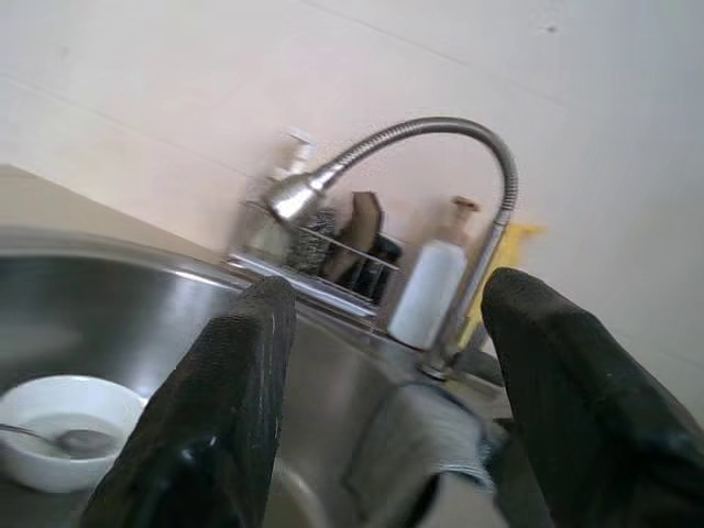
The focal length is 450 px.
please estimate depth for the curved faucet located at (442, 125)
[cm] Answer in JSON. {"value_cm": 41.1}
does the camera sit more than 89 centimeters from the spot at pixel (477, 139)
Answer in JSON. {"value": false}
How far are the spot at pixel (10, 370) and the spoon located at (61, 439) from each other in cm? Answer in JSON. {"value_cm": 7.3}
